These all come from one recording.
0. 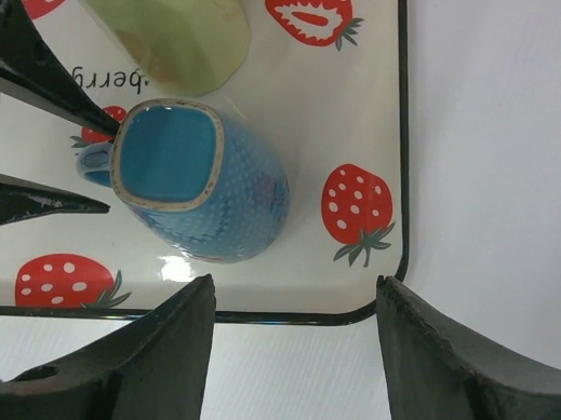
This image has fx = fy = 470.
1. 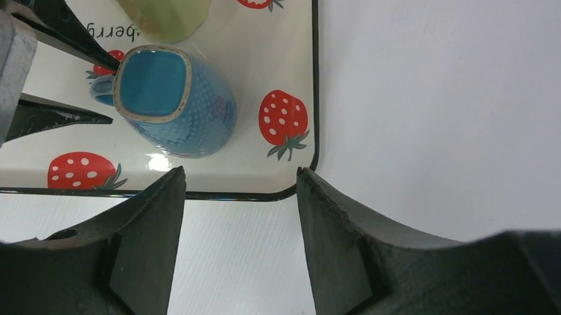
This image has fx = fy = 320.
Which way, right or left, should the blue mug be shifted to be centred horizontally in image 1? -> right
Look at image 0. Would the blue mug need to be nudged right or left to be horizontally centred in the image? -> right
